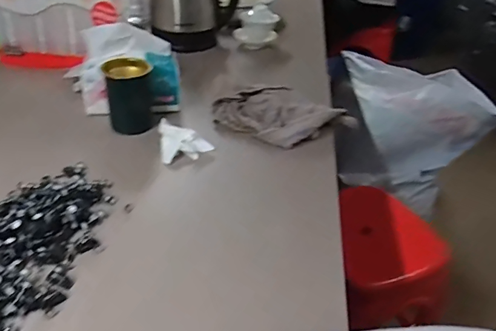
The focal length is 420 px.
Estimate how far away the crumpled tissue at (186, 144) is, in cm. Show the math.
Opposite edges: (160, 147), (214, 147)
Real span: about 8.4 cm
Apparent span = 214 - 160 = 54 px
Distance from the camera = focal length * real span / apparent span = 420 * 8.4 / 54 = 65.3 cm
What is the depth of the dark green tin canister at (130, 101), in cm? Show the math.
Opposite edges: (125, 57), (129, 135)
Real span: about 12.7 cm
Apparent span = sqrt((129 - 125)^2 + (135 - 57)^2) = 78 px
Distance from the camera = focal length * real span / apparent span = 420 * 12.7 / 78 = 68.4 cm
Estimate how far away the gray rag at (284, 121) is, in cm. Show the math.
Opposite edges: (212, 105), (357, 124)
Real span: about 24.1 cm
Apparent span = sqrt((357 - 212)^2 + (124 - 105)^2) = 146 px
Distance from the camera = focal length * real span / apparent span = 420 * 24.1 / 146 = 69.3 cm
